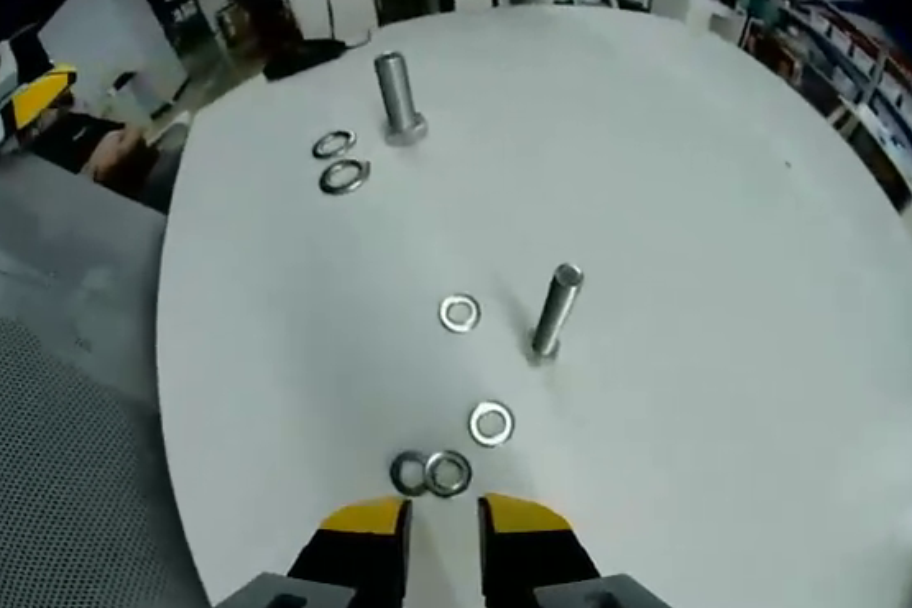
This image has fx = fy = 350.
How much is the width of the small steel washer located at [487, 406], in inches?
0.7

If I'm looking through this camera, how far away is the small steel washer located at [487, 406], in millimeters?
143

